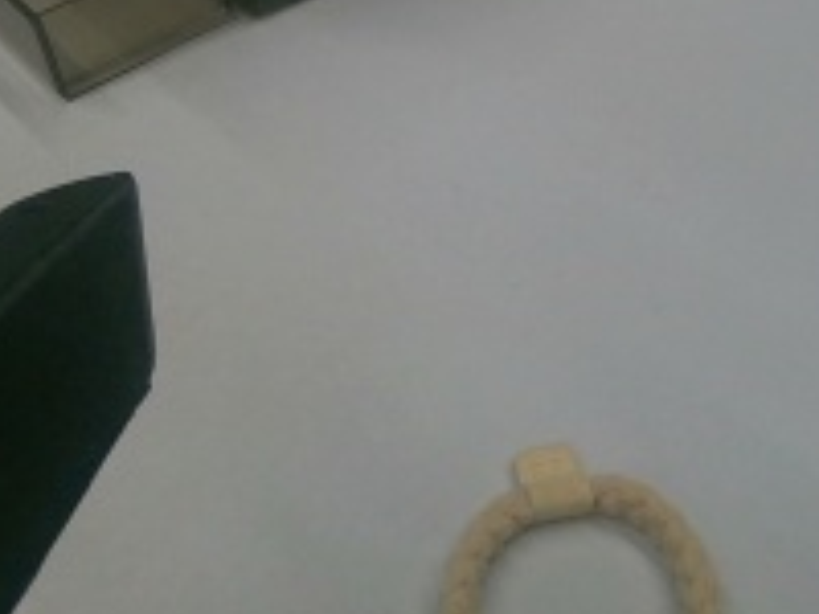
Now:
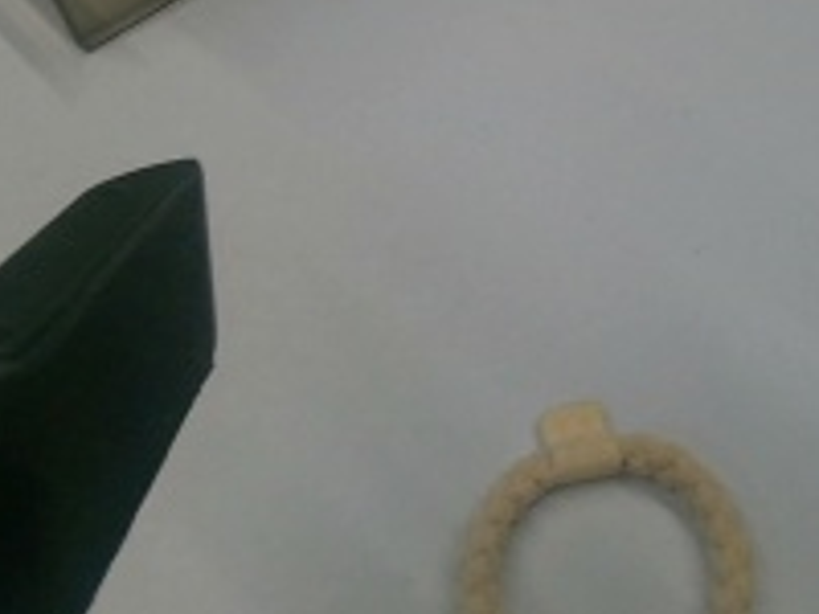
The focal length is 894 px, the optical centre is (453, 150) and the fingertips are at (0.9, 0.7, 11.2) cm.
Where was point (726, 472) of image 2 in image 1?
[692, 512]
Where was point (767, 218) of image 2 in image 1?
[728, 282]
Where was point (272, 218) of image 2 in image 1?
[246, 264]
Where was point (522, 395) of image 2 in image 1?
[495, 437]
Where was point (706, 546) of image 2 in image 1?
[675, 580]
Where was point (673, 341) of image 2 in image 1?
[640, 391]
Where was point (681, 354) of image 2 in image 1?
[648, 402]
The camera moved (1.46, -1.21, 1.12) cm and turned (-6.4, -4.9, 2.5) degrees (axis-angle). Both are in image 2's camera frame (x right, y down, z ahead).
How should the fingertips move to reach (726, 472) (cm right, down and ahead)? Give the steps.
Match in image 1: (692, 512)
Lens distortion: small
Corrected for the turn = (692, 512) rotated by (6.4, 4.9, -2.5) degrees = (779, 396)
Disparity in y = 396 − 472 = -76 px
Pixels from centre = 396 − 150 = 246 px
Depth = (focal length × move down − pixels from centre × move ahead) / disparity = (894 × (-1.21) − 246 × 1.12) / (-76) = (-1081.74 − 275.52) / (-76) = -1357.26 / (-76) = 17.9 cm
Right of the camera = (x − centre x) × depth / focal length = (726 − 453) × 17.9 / 894 = 5.5 cm
Down from the camera = (y − centre y) × depth / focal length = (472 − 150) × 17.9 / 894 = 6.4 cm
Offset = (right, down, depth) − fingertips = (5.5, 6.4, 17.9) − (0.9, 0.7, 11.2) = (4.6, 5.7, 6.7) cm
Is that point where the fingertips would close? no
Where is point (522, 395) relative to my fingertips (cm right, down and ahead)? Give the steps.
Match in image 1: (495, 437)
Lens distortion: small
Corrected for the turn = (495, 437) rotated by (6.4, 4.9, -2.5) degrees = (580, 328)
Disparity in y = 328 − 395 = -67 px
Pixels from centre = 328 − 150 = 178 px
Depth = (focal length × move down − pixels from centre × move ahead) / disparity = (894 × (-1.21) − 178 × 1.12) / (-67) = (-1081.74 − 199.36) / (-67) = -1281.1 / (-67) = 19.1 cm
Right of the camera = (x − centre x) × depth / focal length = (522 − 453) × 19.1 / 894 = 1.5 cm
Down from the camera = (y − centre y) × depth / focal length = (395 − 150) × 19.1 / 894 = 5.2 cm
Offset = (right, down, depth) − fingertips = (1.5, 5.2, 19.1) − (0.9, 0.7, 11.2) = (0.6, 4.5, 7.9) cm
Is that point where the fingertips would close? no
